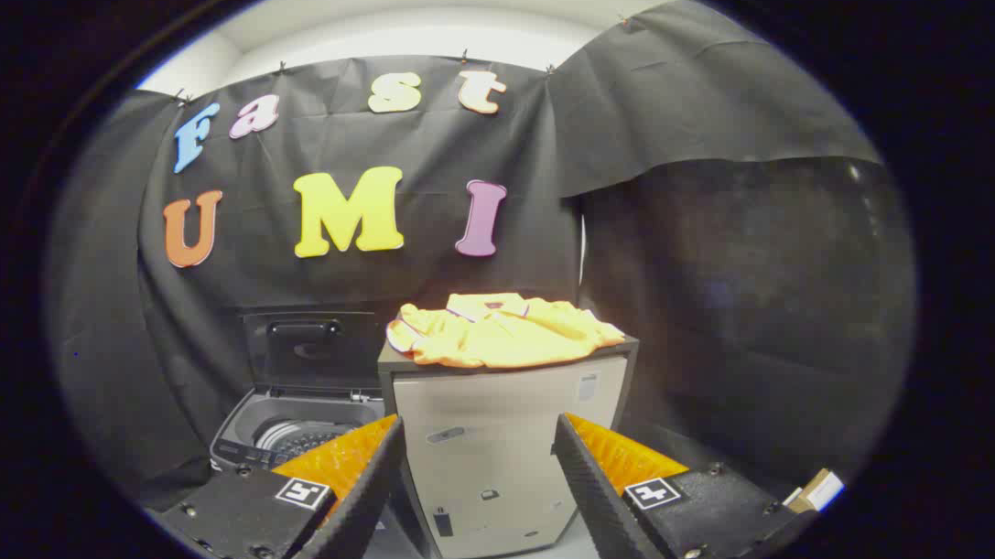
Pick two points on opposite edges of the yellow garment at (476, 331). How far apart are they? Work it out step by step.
Real span ≈ 36.4 cm
Edge pixels: (386, 331), (620, 331)
Apparent span = 620 - 386 = 234 px
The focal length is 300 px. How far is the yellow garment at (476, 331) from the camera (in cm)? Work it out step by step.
Distance = focal length × real span / apparent span = 300 × 36.4 / 234 = 46.7 cm
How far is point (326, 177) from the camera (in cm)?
78.1
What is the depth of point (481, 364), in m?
0.365
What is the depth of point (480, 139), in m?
0.902
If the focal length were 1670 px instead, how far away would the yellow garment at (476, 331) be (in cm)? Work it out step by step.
Distance = focal length × real span / apparent span = 1670 × 36.4 / 234 = 259.8 cm
